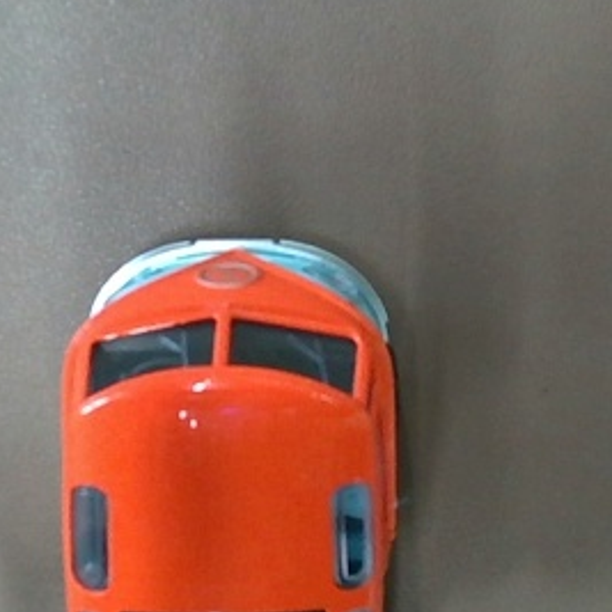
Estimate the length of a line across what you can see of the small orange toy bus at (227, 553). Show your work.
Actual size ≈ 4.5 cm
Endpoints: (67, 553), (388, 553)
Size in pixels = 388 - 67 = 321 px
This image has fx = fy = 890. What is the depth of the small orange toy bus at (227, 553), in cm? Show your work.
Depth = focal length × actual size / size in pixels = 890 × 4.5 / 321 = 12.5 cm
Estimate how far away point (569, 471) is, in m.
0.170
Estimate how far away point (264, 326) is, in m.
0.127
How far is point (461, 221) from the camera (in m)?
0.160
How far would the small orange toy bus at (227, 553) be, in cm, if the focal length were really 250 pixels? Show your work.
Depth = focal length × actual size / size in pixels = 250 × 4.5 / 321 = 3.5 cm
